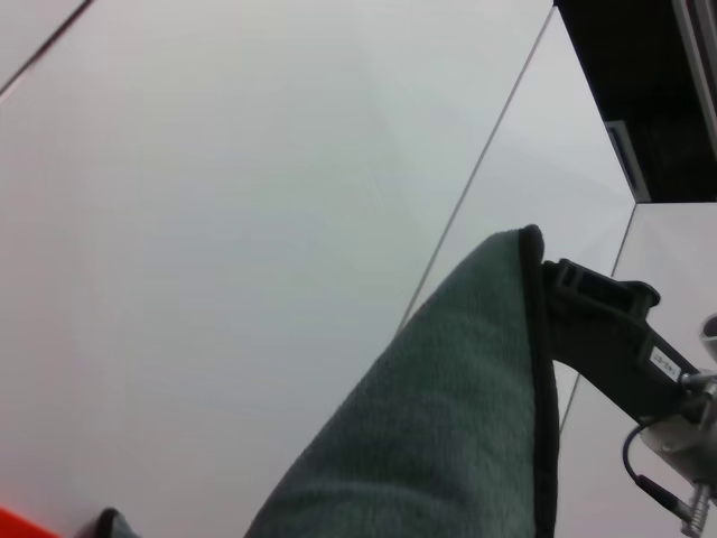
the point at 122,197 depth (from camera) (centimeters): 45.7
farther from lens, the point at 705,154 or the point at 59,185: point at 705,154
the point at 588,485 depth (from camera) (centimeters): 84.7
